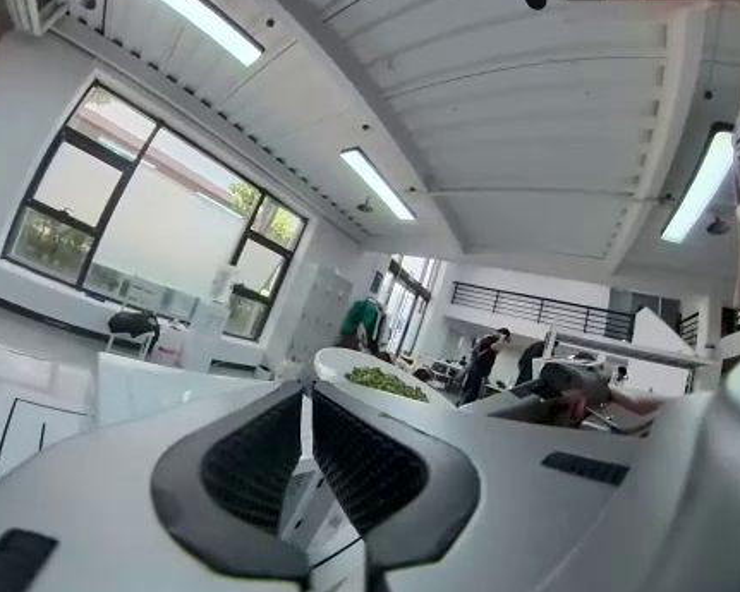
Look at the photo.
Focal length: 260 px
1. From where the camera stands, is the spot at pixel <368, 217> or the pea plate at <375, 376> closer? Reply in plain English.
The closer one is the pea plate at <375, 376>.
2. Depth reading at the spot at pixel <438, 78>? Reply in plain English.
That's 1.43 meters.
3. From where the camera stands, is the spot at pixel <411, 290> or the spot at pixel <363, 76> closer? Reply in plain English.
The spot at pixel <363, 76>.
4. Looking at this photo, what's the depth of the spot at pixel <155, 108>? Reply in plain English.
The depth is 1.75 meters.
5. Give the depth of the spot at pixel <284, 292> relative to the camera. Reply in plain English.
3.94 meters.
